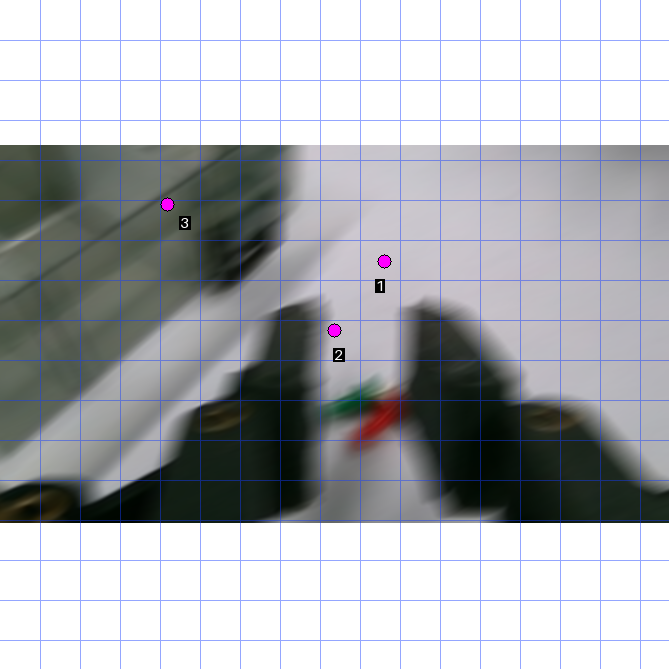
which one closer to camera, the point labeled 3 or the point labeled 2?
Comparing the point labeled 3 with the point labeled 2, the nearer to the camera is the point labeled 3.

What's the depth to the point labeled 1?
The camera is separated from the point labeled 1 by 17.1 cm.

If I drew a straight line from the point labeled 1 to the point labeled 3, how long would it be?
A straight line from the point labeled 1 to the point labeled 3 would be 7.9 cm long.

